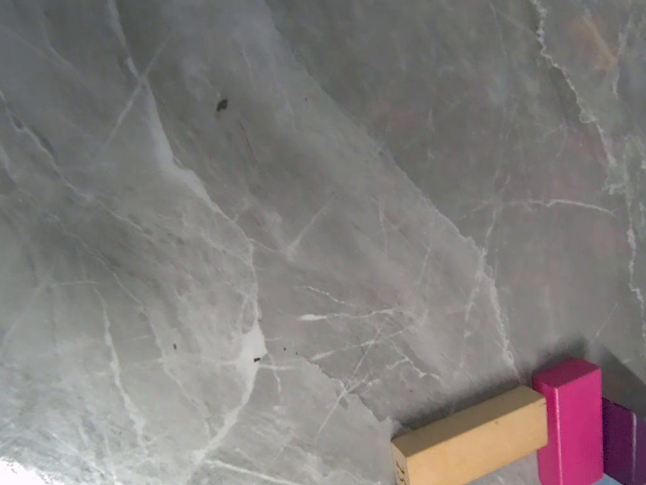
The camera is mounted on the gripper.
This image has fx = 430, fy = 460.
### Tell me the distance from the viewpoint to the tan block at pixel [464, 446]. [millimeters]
189 millimeters or so.

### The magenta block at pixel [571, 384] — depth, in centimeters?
Somewhere near 20.6 centimeters.

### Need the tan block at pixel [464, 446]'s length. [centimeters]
Best guess, 7.8 centimeters.

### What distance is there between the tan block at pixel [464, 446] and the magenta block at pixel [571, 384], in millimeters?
~63 millimeters

